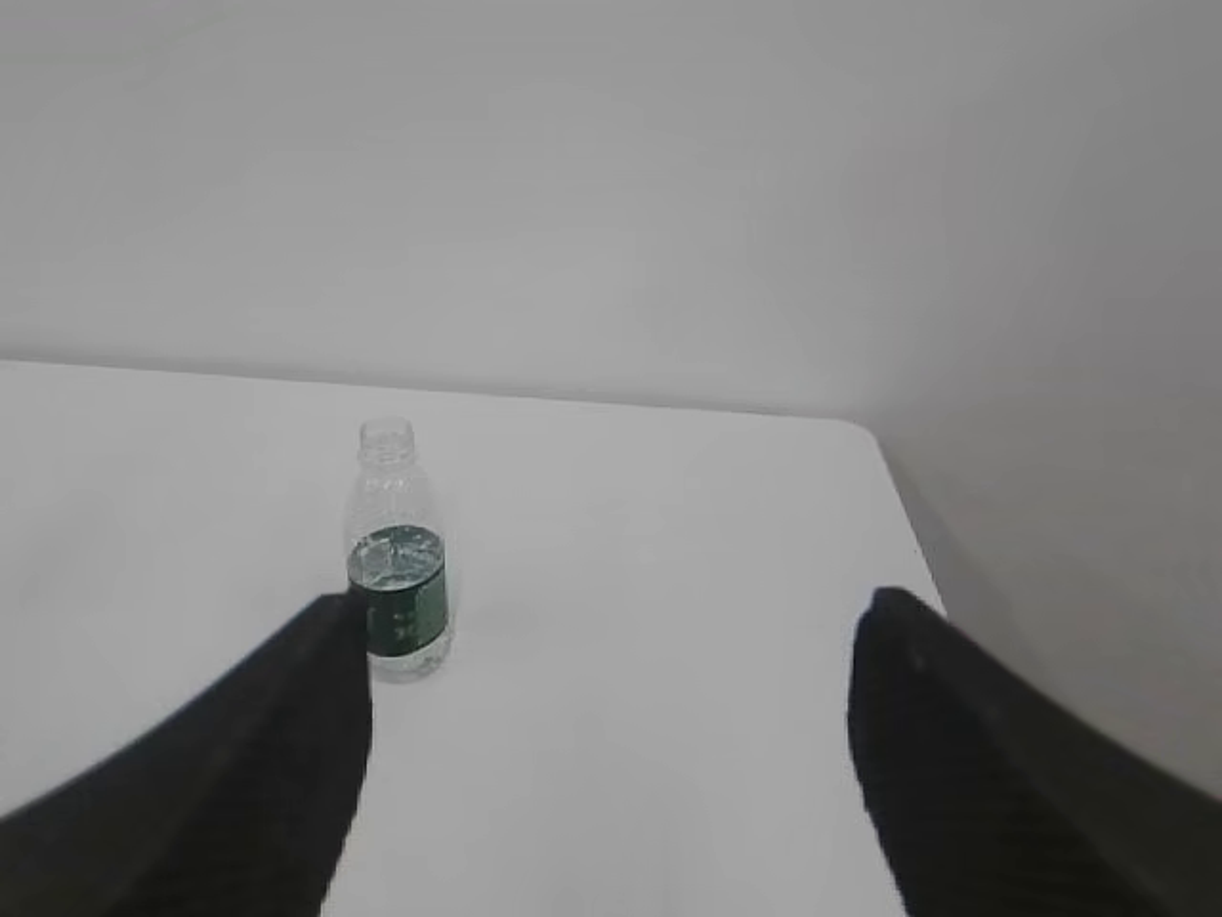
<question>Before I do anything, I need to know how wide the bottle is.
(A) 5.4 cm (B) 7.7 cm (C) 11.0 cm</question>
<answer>(A) 5.4 cm</answer>
